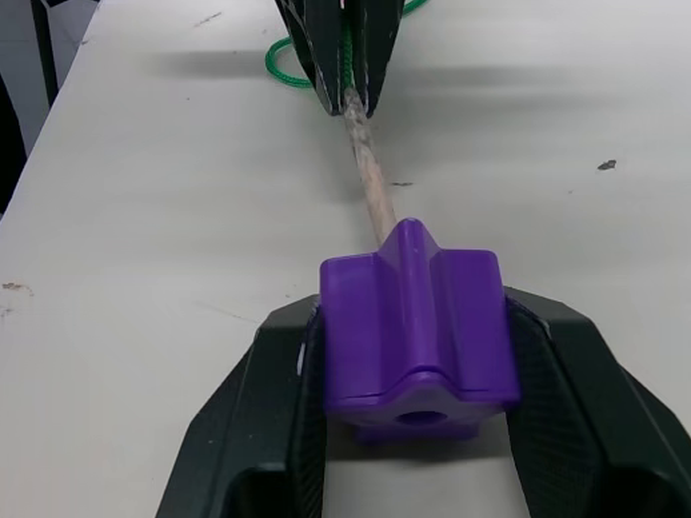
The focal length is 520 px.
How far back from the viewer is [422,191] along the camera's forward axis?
0.434 feet

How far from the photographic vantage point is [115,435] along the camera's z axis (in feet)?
0.301

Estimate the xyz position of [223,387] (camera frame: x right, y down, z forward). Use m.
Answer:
(-0.016, 0.017, 0.069)

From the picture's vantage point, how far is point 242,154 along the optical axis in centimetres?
14.1

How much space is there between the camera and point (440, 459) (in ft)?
0.295

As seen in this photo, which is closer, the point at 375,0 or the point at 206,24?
the point at 375,0

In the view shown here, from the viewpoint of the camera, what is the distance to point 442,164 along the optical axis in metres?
0.140

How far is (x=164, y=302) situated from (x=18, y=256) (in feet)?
0.123

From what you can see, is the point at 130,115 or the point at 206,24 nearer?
the point at 130,115

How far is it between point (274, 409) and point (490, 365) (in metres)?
0.034

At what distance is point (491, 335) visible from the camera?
81 mm

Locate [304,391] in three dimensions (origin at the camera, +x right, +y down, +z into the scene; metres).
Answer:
(-0.005, 0.017, 0.066)

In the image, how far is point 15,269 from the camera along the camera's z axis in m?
0.115

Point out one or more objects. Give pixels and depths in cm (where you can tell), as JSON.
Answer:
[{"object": "green lace", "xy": [275, 70]}, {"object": "purple block", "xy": [420, 327], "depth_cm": 7.4}]

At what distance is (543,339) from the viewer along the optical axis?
72mm

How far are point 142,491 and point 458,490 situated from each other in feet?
0.173

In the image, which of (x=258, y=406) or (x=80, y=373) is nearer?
(x=258, y=406)

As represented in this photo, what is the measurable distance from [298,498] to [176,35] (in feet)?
0.549
